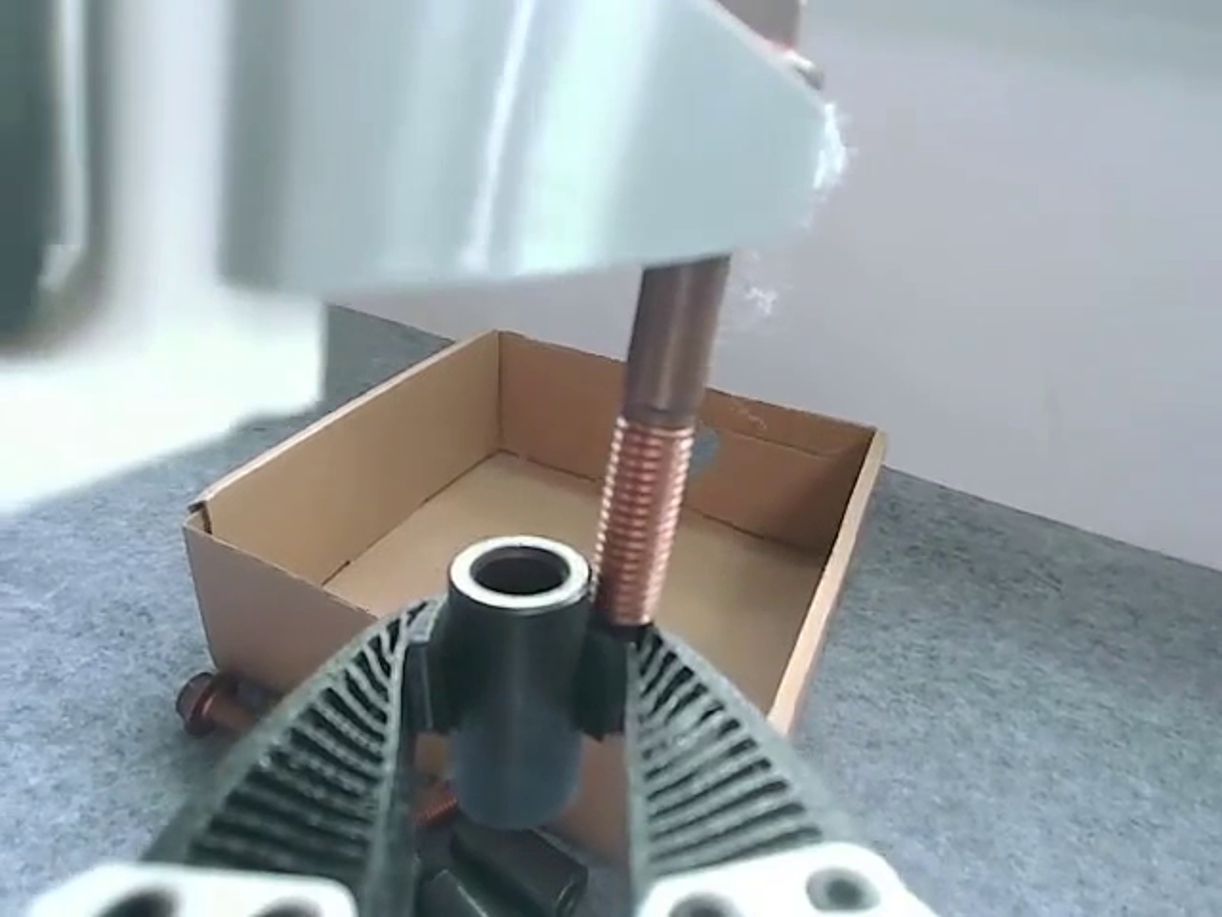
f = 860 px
Is a right pan the correct fix for the copper bolt at pixel [210, 705] being off-centre?
[A] yes
[B] no
Answer: B
Is the pixel column number of the copper bolt at pixel [210, 705] lower than that of the image's centre column?
[A] yes
[B] no
Answer: A
